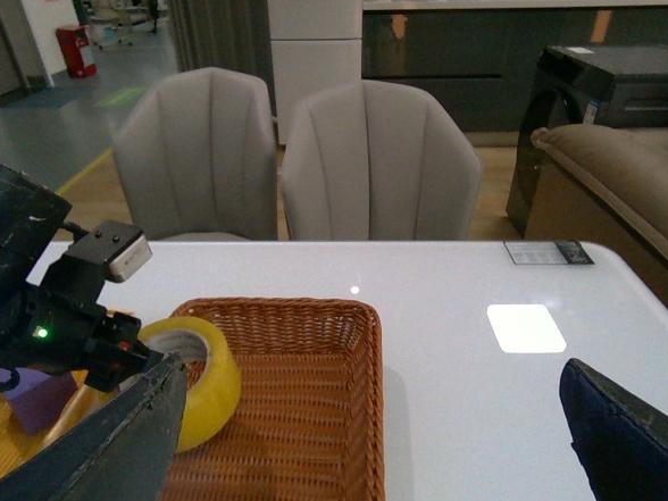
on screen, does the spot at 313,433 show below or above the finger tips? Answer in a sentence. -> In the image, the spot at 313,433 is below the finger tips.
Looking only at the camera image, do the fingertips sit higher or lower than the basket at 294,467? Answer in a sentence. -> The fingertips are higher in the camera image.
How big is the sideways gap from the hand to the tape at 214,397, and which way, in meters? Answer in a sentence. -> With respect to the gripper tips, the lateral displacement of the tape at 214,397 is 0.119 m to the left.
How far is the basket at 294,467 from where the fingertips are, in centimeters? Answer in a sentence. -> The gap from the gripper tips to the basket at 294,467 is around 37.4 cm.
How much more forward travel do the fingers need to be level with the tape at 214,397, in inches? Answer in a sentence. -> Looking down the gripper's axis, the fingertips are behind the tape at 214,397 by 8.6 in.
